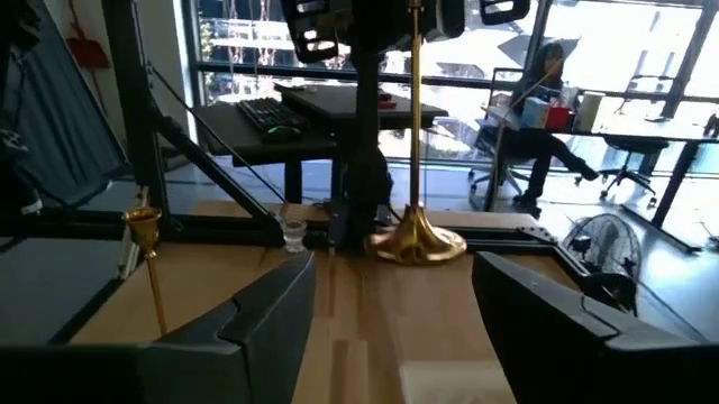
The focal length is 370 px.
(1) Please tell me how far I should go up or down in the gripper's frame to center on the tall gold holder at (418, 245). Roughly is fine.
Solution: 5 cm down
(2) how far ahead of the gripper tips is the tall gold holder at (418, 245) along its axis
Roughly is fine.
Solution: 11 cm
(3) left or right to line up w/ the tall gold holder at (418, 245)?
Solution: right
